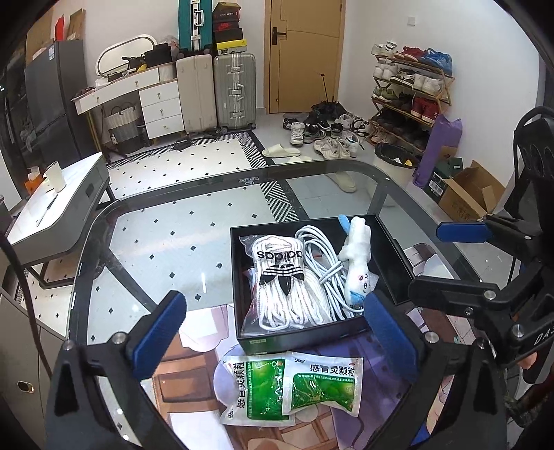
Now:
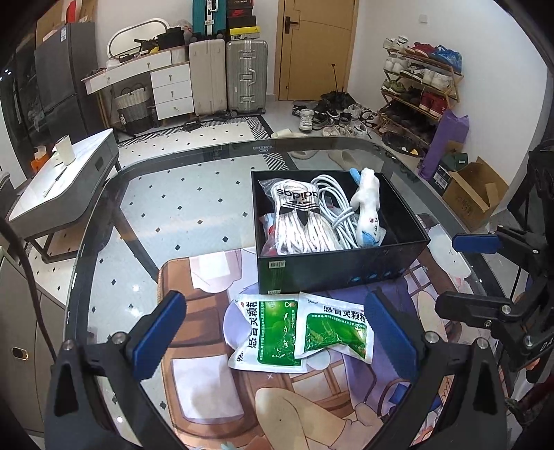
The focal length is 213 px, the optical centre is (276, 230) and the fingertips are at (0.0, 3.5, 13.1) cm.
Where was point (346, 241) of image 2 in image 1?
[334, 298]
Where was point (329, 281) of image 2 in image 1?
[316, 339]
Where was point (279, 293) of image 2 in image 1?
[266, 354]
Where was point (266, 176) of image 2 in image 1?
[246, 232]
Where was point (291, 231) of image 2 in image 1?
[272, 301]
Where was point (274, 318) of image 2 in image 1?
[261, 379]
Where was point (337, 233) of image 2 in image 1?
[325, 290]
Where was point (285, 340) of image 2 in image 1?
[272, 398]
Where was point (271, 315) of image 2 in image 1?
[258, 376]
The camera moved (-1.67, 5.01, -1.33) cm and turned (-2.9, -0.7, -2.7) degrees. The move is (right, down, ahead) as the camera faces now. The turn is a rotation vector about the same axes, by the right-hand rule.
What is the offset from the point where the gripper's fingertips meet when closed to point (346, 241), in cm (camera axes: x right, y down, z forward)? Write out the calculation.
In image 1: (334, 298)
Lens distortion: too large to triangulate
Depth: about 22.0 cm
Right of the camera: about 7.6 cm
Down from the camera: about 1.2 cm
Offset = (right, down, depth) - fingertips = (7.6, 1.2, 22.0) - (0.0, 3.5, 13.1) = (7.6, -2.3, 8.9) cm
Between the fingers? no
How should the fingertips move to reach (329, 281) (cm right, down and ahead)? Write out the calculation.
In image 1: (316, 339)
Lens distortion: too large to triangulate
Depth: about 20.2 cm
Right of the camera: about 5.3 cm
Down from the camera: about 5.1 cm
Offset = (right, down, depth) - fingertips = (5.3, 5.1, 20.2) - (0.0, 3.5, 13.1) = (5.3, 1.6, 7.1) cm
Between the fingers? no
